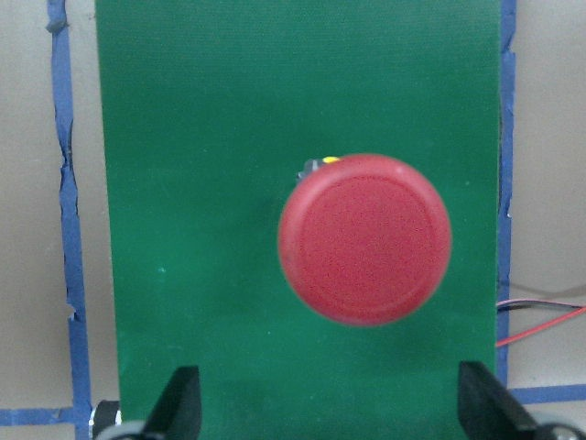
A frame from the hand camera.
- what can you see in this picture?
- round red object, green sheet, blue tape, wires, dark gripper fingers
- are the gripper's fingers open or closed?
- open, spread apart
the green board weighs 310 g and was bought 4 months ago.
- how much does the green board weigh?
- 310 g
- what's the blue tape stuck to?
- the blue tape is on the pale grey surface around the green sheet.
- camera to the red cap near column 363, row 240 distance pls
Report lengths in millimeters.
- 146 millimeters
